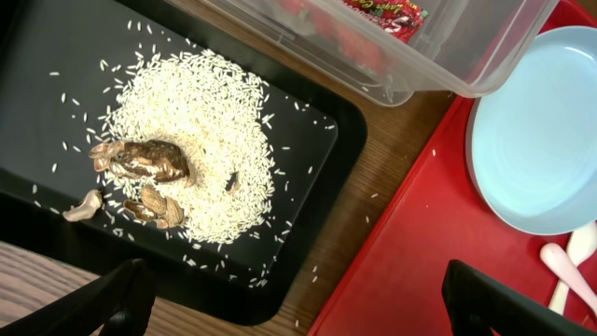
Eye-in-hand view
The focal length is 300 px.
do i go right to grab the plate located at (541,131)? Answer yes or no.
Yes.
How far ahead of the fingertips, in the direction they point, is the plate located at (541,131)?
20.3 centimetres.
